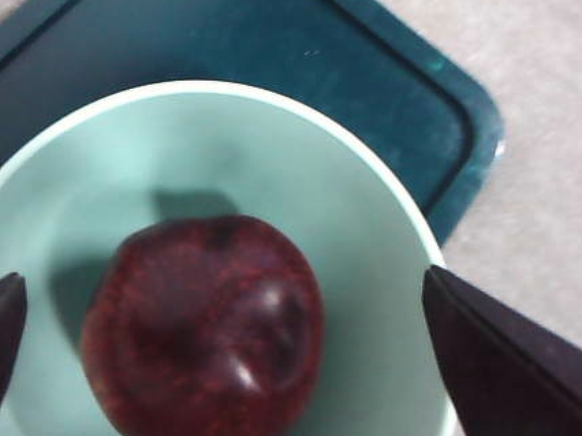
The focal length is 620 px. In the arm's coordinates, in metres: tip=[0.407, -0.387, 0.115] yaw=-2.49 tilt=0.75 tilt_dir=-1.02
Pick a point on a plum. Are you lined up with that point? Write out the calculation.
Plum: at (204, 336)
Where the gripper would land, going straight down: (224, 299)
Error right in the picture ≈ -0.004 m
Error up in the picture ≈ -0.008 m
Picture right, in the arm's axes = (cos(yaw), sin(yaw)) = (cos(-2.49), sin(-2.49)) = (-0.795, -0.606)
Picture up, in the arm's axes = (-sin(yaw), cos(yaw)) = (0.606, -0.795)
Move = error right × picture right + error up × picture up = -0.004 × (-0.795, -0.606) + (-0.008) × (0.606, -0.795) = (-0.002, 0.009) m
New position = tip + move = (0.407, -0.387) + (-0.002, 0.009) = (0.405, -0.378) m
Distance to move = √((-0.002)² + 0.009²) = 0.009 m
Lined up (within 0.02 m)? 0.009 < 0.02, so yes
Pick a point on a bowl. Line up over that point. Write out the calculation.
Bowl: at (190, 138)
Where the gripper would land, going straight down: (224, 299)
Error right in the picture ≈ -0.008 m
Error up in the picture ≈ 0.049 m
Picture right, in the arm's axes = (cos(yaw), sin(yaw)) = (cos(-2.49), sin(-2.49)) = (-0.795, -0.606)
Picture up, in the arm's axes = (-sin(yaw), cos(yaw)) = (0.606, -0.795)
Move = error right × picture right + error up × picture up = -0.008 × (-0.795, -0.606) + 0.049 × (0.606, -0.795) = (0.036, -0.034) m
New position = tip + move = (0.407, -0.387) + (0.036, -0.034) = (0.443, -0.421) m
Distance to move = √(0.036² + (-0.034)²) = 0.050 m
Lined up before moving (within 0.02 m)? 0.050 ≥ 0.02, so no
